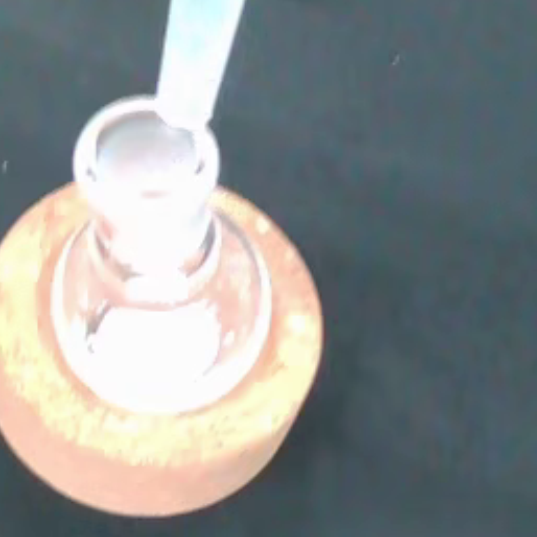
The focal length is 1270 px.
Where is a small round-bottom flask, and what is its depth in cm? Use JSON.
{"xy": [153, 314], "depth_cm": 28.0}
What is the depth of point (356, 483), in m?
0.323
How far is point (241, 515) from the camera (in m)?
0.313
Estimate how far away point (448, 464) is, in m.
0.331
